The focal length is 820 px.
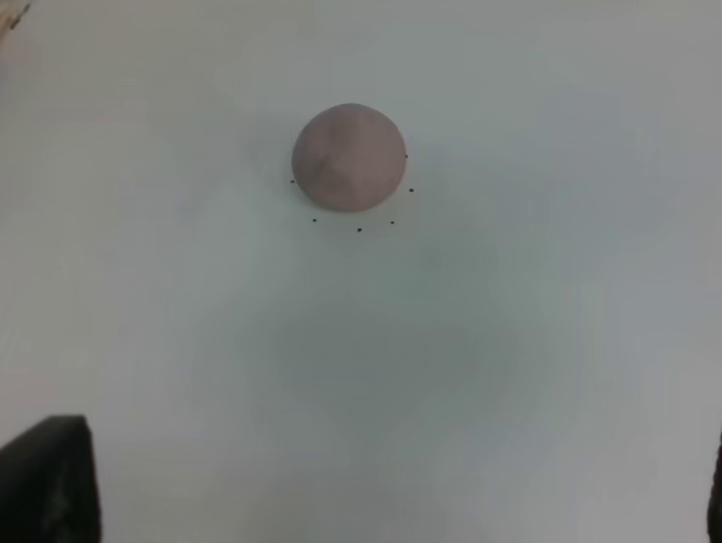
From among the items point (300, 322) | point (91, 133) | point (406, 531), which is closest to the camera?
point (406, 531)

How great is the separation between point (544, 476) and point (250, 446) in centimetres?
14.3

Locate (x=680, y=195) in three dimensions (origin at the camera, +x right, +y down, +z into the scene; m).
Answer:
(0.202, -0.048, 0.517)

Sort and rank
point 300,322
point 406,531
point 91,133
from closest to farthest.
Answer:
point 406,531 < point 300,322 < point 91,133

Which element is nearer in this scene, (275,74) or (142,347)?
(142,347)

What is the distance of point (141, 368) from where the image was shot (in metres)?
0.438

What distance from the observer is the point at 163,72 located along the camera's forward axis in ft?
1.970

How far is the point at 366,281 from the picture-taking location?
475 millimetres

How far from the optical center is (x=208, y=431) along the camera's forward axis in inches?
16.26

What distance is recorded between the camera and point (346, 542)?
37.6 centimetres

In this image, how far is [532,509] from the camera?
0.384 m

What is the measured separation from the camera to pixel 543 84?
1.935 feet

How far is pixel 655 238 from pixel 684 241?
0.057 feet

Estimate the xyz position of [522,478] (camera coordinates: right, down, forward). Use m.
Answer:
(0.077, 0.099, 0.394)

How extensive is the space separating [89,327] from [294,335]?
11.2 centimetres

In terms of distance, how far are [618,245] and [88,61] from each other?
398 millimetres

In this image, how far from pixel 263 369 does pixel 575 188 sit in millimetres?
231

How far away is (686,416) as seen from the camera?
0.415m

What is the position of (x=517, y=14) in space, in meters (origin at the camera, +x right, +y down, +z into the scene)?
(0.123, -0.203, 0.646)

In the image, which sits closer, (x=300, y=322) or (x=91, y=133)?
(x=300, y=322)

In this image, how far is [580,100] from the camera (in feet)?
1.894

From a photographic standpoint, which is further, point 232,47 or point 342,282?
point 232,47

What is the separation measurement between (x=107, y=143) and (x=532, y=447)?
0.339m
